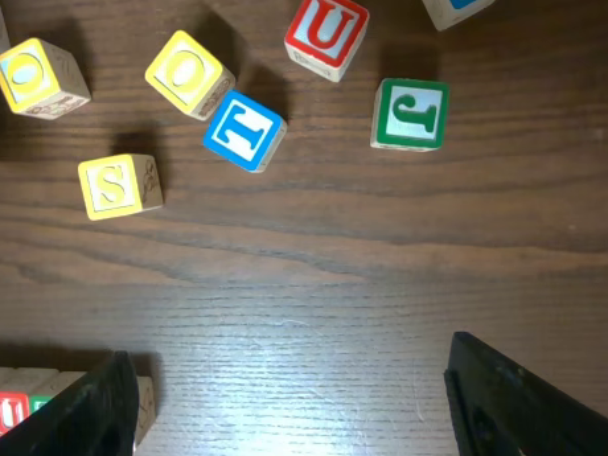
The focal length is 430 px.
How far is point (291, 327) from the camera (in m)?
0.245
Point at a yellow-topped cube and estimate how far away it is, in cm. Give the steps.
Position in the image: (119, 177)
Edge pixels: (83, 193), (157, 178)
Size in the image = sqrt((157 - 83)^2 + (193 - 178)^2) = 76 px
True size ≈ 3.8 cm
Depth = focal length * true size / size in the image = 430 * 3.8 / 76 = 21.5 cm
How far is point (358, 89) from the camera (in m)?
0.226
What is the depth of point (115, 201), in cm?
21.7
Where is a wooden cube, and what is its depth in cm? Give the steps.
Position in the image: (37, 70)
Edge pixels: (5, 97), (76, 62)
Size in the image = sqrt((76 - 5)^2 + (97 - 62)^2) = 79 px
True size ≈ 4.1 cm
Depth = focal length * true size / size in the image = 430 * 4.1 / 79 = 22.3 cm
